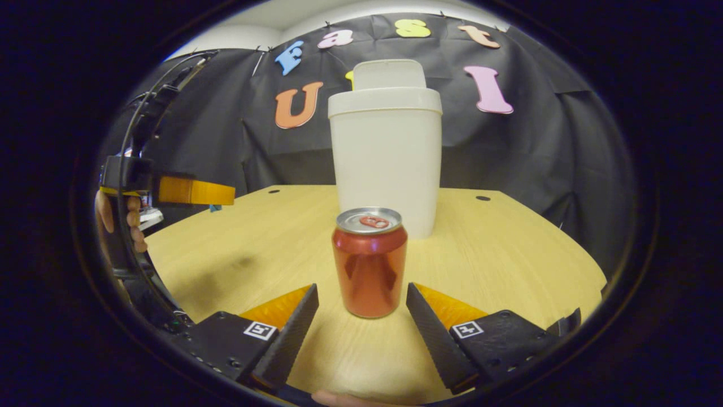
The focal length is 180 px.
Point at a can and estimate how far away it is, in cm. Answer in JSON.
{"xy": [370, 233], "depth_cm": 13.0}
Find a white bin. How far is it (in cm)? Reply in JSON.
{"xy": [385, 115], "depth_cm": 24.0}
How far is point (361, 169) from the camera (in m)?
0.293
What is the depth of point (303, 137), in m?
0.788
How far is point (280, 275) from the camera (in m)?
0.225
